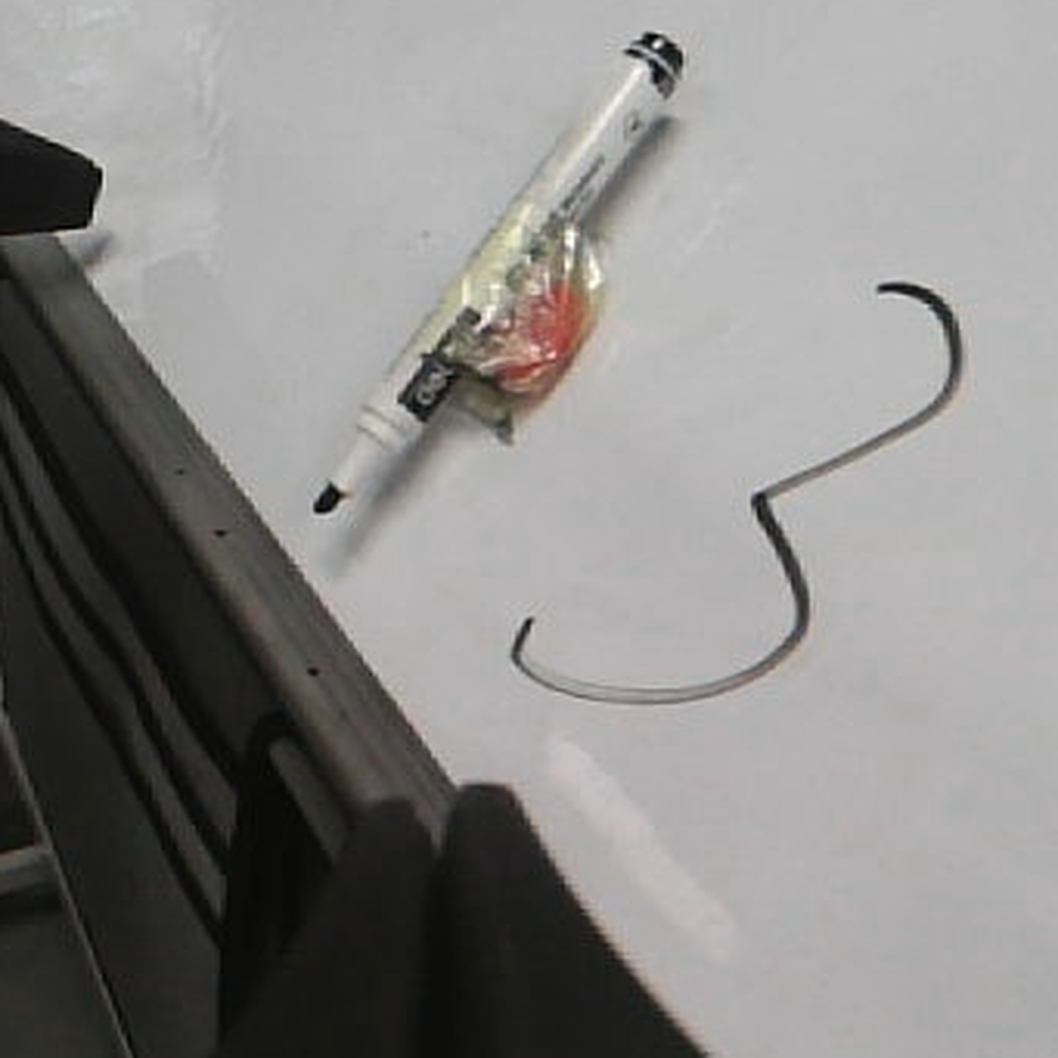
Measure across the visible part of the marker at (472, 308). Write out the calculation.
Real size ≈ 13.7 cm
Opposite edges: (319, 514), (671, 44)
Size in pixels = √((671 - 319)² + (514 - 44)²) = 587 px
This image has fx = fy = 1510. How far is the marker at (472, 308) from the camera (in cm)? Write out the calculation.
Depth = focal length · real size / size in pixels = 1510 · 13.7 / 587 = 35.2 cm
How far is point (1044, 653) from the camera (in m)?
0.253
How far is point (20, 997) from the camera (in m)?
1.289
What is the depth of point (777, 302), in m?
0.326
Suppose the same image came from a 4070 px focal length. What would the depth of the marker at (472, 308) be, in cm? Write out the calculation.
Depth = focal length · real size / size in pixels = 4070 · 13.7 / 587 = 95.0 cm
